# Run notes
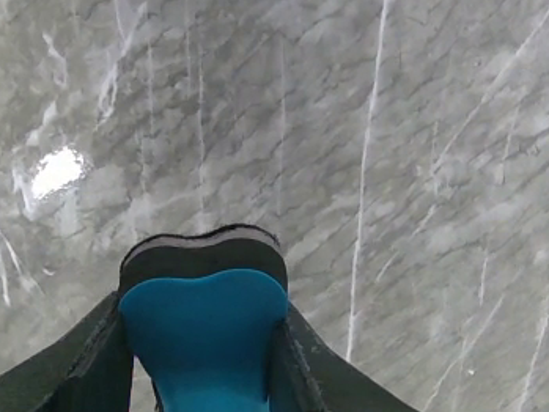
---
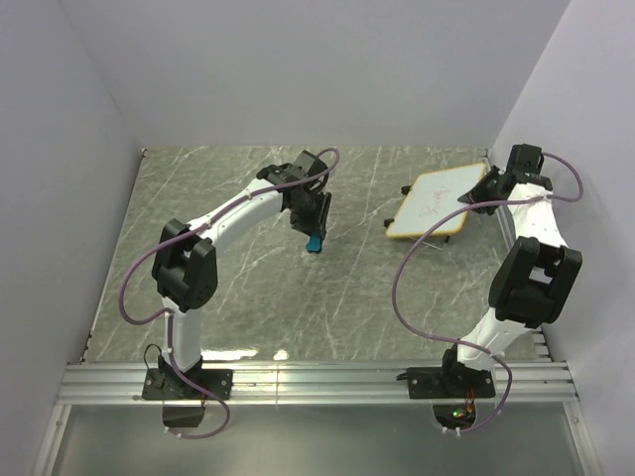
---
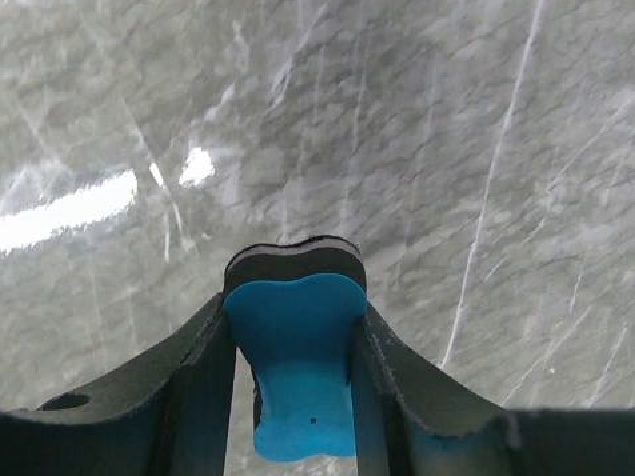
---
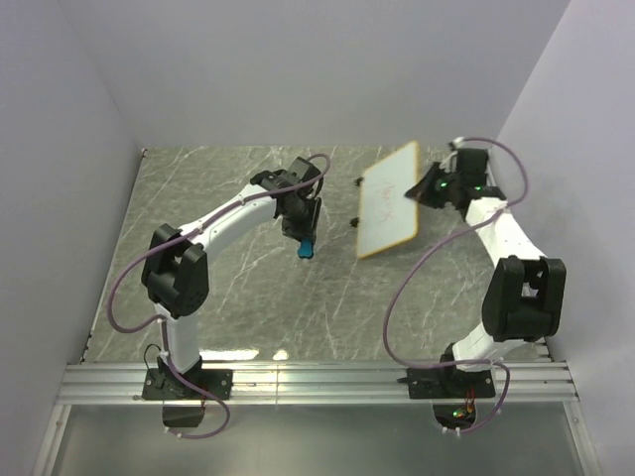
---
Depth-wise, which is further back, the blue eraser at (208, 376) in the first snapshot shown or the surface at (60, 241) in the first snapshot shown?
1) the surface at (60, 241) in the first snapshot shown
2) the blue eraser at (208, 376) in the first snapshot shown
1
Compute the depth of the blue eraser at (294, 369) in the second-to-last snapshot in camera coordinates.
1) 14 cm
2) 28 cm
1
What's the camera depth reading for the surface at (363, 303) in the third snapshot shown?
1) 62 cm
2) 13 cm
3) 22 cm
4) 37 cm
2
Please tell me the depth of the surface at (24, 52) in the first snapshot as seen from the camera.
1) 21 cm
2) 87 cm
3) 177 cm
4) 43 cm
1
